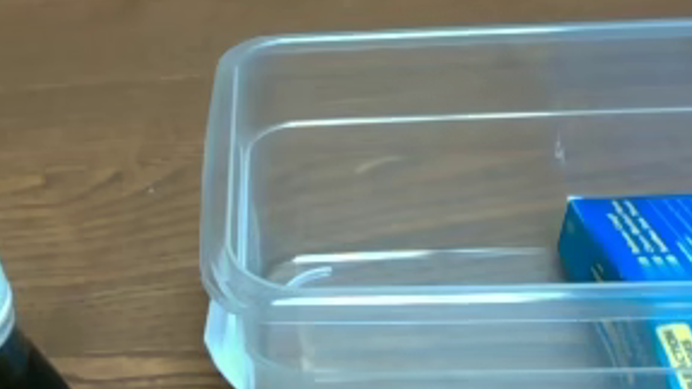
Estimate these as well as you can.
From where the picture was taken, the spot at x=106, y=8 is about 0.529 m away.
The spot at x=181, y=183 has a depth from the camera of 0.377 m.
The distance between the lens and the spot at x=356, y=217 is 0.322 m.
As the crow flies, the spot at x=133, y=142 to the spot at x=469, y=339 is 0.259 m.
